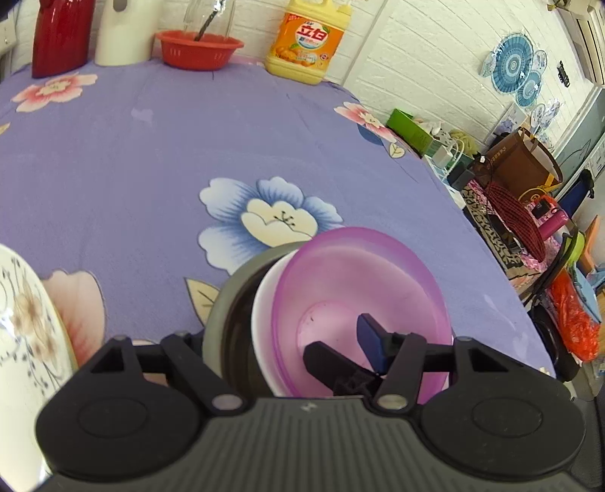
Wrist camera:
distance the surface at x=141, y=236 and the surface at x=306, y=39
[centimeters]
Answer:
57.2
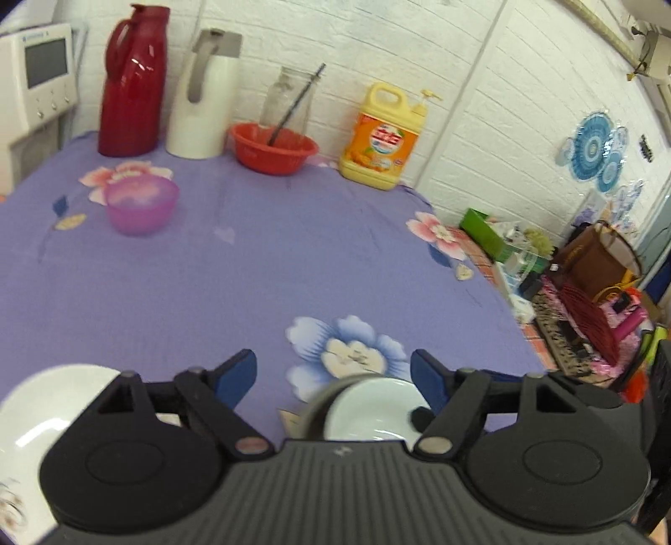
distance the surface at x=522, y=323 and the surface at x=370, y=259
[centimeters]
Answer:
45.9
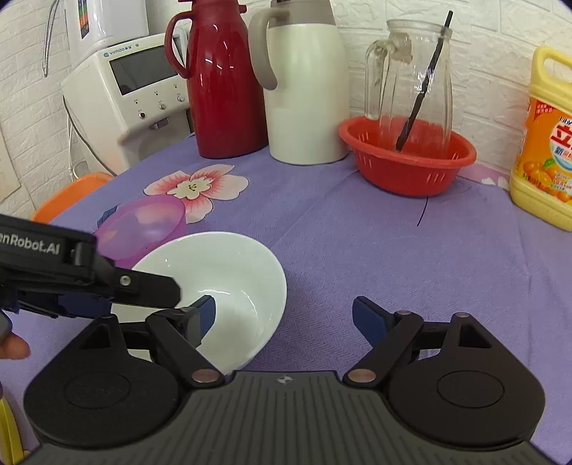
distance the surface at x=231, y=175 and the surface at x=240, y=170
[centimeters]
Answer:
1.8
